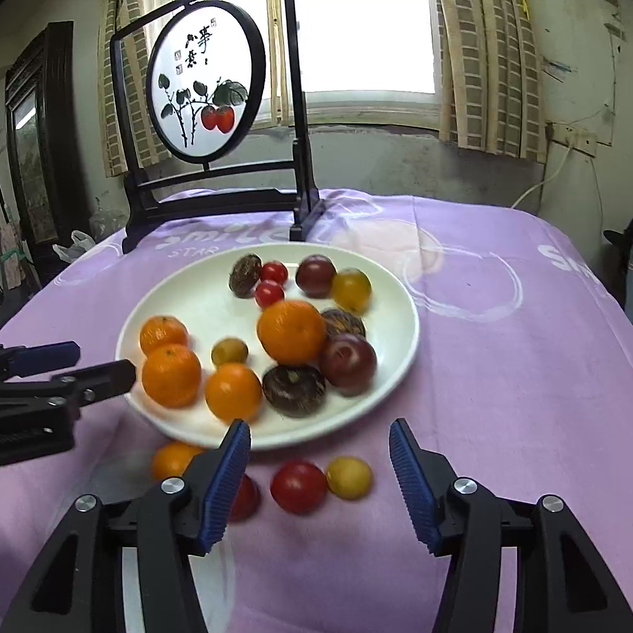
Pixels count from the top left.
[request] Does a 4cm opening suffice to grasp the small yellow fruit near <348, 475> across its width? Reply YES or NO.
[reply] YES.
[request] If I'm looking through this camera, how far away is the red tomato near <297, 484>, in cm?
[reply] 15.2cm.
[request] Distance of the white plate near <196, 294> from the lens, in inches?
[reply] 12.3in.
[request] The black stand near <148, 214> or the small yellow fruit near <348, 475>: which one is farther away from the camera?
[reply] The black stand.
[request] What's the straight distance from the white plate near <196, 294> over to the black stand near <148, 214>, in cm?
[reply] 35.1cm.
